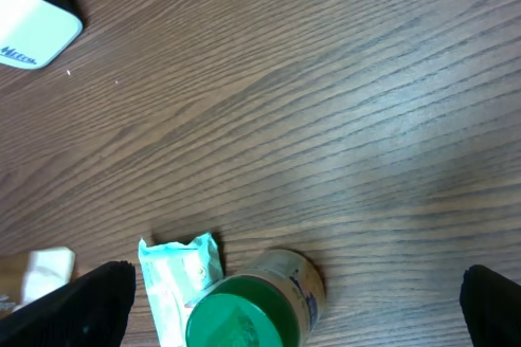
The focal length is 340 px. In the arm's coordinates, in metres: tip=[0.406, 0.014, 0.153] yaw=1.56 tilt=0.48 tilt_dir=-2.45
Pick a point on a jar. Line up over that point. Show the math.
Jar: at (261, 310)
Spot straight below the gripper: (371, 190)
Gap right in the image ≈ -0.048 m
Gap up in the image ≈ -0.057 m
Image right, in the arm's axes = (cos(yaw), sin(yaw)) = (cos(1.56), sin(1.56)) = (0.011, 1.000)
Image up, in the arm's axes = (-sin(yaw), cos(yaw)) = (-1.000, 0.011)
Move = gap right × image right + gap up × image up = -0.048 × (0.011, 1.000) + (-0.057) × (-1.000, 0.011) = (0.056, -0.049) m
New position = tip + move = (0.406, 0.014) + (0.056, -0.049) = (0.462, -0.035) m
Distance to move = √(0.056² + (-0.049)²) = 0.074 m
Lined up before moving (within 0.02 m)? 0.074 ≥ 0.02, so no
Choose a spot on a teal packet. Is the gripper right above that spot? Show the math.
Teal packet: at (182, 272)
Spot straight below the gripper: (371, 190)
Gap right in the image ≈ -0.143 m
Gap up in the image ≈ -0.071 m
Image right, in the arm's axes = (cos(yaw), sin(yaw)) = (cos(1.56), sin(1.56)) = (0.011, 1.000)
Image up, in the arm's axes = (-sin(yaw), cos(yaw)) = (-1.000, 0.011)
Move = gap right × image right + gap up × image up = -0.143 × (0.011, 1.000) + (-0.071) × (-1.000, 0.011) = (0.069, -0.144) m
New position = tip + move = (0.406, 0.014) + (0.069, -0.144) = (0.475, -0.130) m
Distance to move = √(0.069² + (-0.144)²) = 0.160 m
Lined up (within 0.02 m)? 0.160 ≥ 0.02, so no
